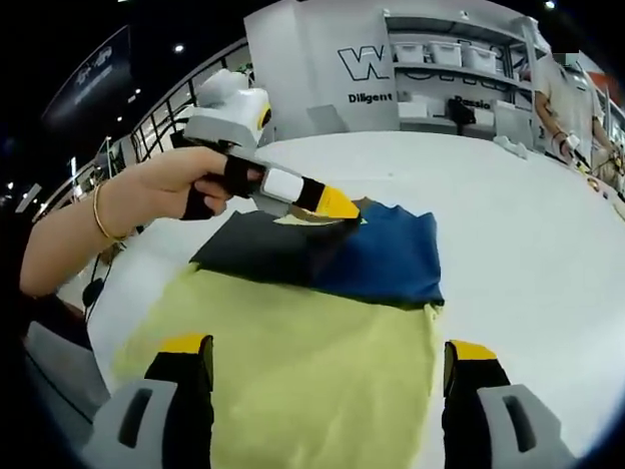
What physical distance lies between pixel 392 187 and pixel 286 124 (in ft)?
7.762

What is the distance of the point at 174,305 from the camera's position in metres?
0.239

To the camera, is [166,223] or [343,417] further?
[166,223]

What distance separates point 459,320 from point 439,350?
38 millimetres

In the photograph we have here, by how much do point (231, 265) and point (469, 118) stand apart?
215.7 centimetres

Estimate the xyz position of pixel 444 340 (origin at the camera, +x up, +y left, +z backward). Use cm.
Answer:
(-9.0, -11.2, -13.8)

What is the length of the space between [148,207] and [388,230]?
269 millimetres

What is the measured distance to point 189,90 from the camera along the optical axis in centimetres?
299.4

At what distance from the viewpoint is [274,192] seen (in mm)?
160

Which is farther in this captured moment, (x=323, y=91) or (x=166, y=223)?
(x=323, y=91)

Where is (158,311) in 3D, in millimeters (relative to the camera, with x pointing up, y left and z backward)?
(-107, 227, -234)

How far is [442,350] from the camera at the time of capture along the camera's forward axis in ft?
0.432

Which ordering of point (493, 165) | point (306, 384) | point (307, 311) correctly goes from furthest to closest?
point (493, 165) → point (307, 311) → point (306, 384)

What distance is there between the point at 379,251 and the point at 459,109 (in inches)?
82.61

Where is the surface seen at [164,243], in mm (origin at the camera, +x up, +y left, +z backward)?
(-15, 351, -413)

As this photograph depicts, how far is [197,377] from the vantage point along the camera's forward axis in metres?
0.061

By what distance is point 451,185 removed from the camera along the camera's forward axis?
1.143 feet

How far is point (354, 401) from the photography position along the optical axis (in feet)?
0.391

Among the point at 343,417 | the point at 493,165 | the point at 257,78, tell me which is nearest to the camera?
the point at 343,417

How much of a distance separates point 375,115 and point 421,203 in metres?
2.374

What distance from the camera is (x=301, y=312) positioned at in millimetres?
199

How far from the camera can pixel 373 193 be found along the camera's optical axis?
0.371 m

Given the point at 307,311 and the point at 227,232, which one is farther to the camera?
the point at 227,232
